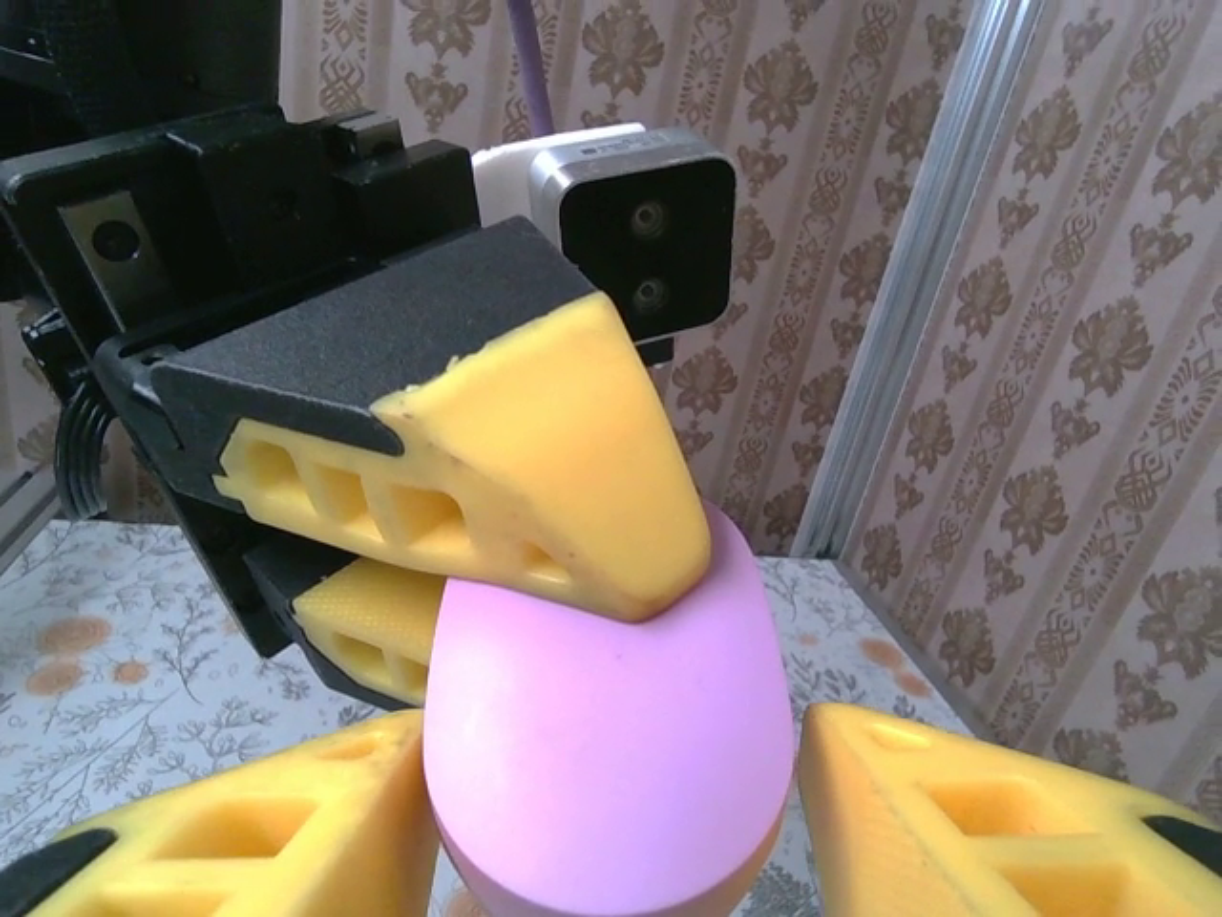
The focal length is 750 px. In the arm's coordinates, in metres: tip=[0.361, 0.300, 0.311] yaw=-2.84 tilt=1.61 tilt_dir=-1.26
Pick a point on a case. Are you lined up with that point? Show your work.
Case: pixel (611, 747)
Going straight down, the gripper lands at: (626, 742)
Gap right in the picture ≈ -0.005 m
Gap up in the picture ≈ -0.015 m
Picture right, in the arm's axes = (cos(yaw), sin(yaw)) = (cos(-2.84), sin(-2.84)) = (-0.955, -0.297)
Picture up, in the arm's axes = (-sin(yaw), cos(yaw)) = (0.297, -0.955)
Move = gap right × picture right + gap up × picture up = -0.005 × (-0.955, -0.297) + (-0.015) × (0.297, -0.955) = (0.000, 0.016) m
New position = tip + move = (0.361, 0.300) + (0.000, 0.016) = (0.361, 0.316) m
Length of the move = √(0.000² + 0.016²) = 0.016 m
Lined up (within 0.02 m)? 0.016 < 0.02, so yes
